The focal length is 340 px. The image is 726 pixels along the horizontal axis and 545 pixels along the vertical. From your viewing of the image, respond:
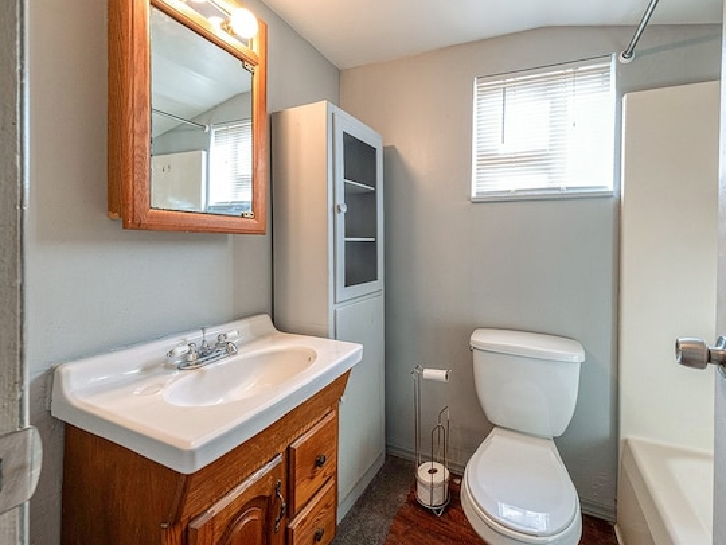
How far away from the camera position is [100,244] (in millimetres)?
1017

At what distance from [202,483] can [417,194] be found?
1558 millimetres

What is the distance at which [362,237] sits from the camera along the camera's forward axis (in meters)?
1.75

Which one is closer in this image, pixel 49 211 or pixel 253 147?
pixel 49 211

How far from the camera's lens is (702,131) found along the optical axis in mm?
1248

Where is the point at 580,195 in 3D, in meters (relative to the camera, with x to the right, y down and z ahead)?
(1.00, -0.35, 1.49)

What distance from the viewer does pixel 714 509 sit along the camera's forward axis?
592 millimetres

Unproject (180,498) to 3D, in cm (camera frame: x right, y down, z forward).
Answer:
(-38, 47, 74)

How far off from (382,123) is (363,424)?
161cm

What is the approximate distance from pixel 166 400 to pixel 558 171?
70.5 inches

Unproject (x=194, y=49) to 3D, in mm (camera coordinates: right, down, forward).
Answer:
(-554, -742, 1174)

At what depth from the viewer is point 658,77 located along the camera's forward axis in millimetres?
1379

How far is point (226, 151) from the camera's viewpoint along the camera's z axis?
1.30 metres

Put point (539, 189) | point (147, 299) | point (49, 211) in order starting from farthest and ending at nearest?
point (539, 189) → point (147, 299) → point (49, 211)

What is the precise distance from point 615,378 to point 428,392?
2.94 ft

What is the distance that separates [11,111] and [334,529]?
1.49 meters

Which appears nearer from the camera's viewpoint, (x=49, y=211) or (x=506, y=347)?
(x=49, y=211)

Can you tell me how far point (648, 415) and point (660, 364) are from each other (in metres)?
0.22

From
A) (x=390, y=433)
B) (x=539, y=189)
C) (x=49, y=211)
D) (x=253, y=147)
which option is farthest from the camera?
(x=390, y=433)

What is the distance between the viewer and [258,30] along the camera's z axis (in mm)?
1366

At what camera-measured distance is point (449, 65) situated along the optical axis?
5.78 feet

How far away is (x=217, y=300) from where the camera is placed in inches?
52.6

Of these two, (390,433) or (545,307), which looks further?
(390,433)
